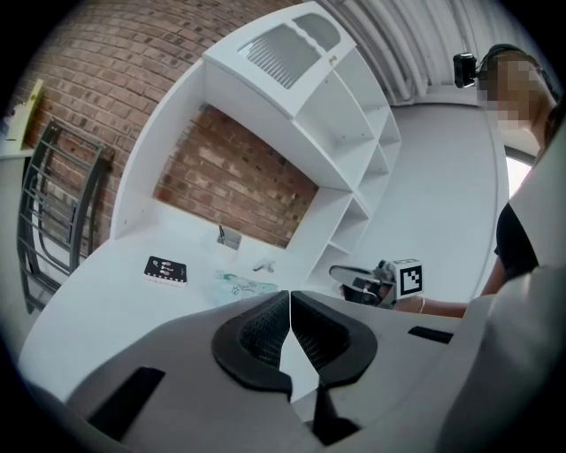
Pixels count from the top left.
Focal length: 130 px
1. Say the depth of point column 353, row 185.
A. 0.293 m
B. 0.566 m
B.
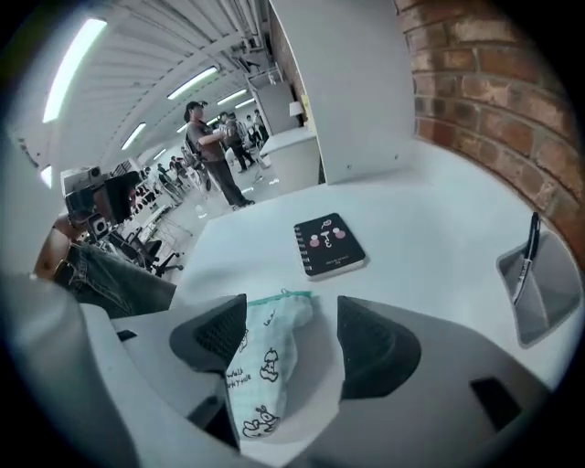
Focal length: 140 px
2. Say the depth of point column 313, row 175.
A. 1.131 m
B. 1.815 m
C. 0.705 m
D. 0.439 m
A.
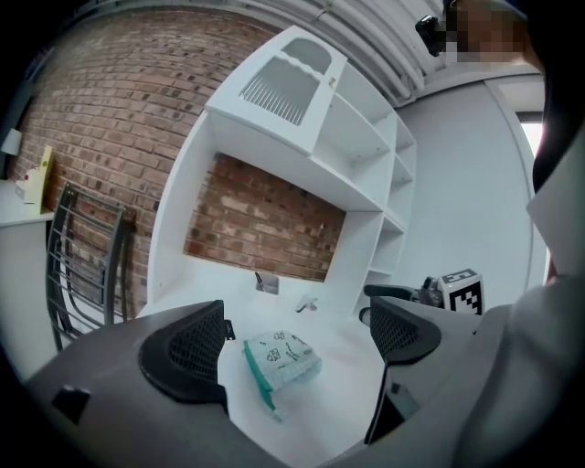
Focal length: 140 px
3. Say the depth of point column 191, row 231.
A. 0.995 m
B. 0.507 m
B.
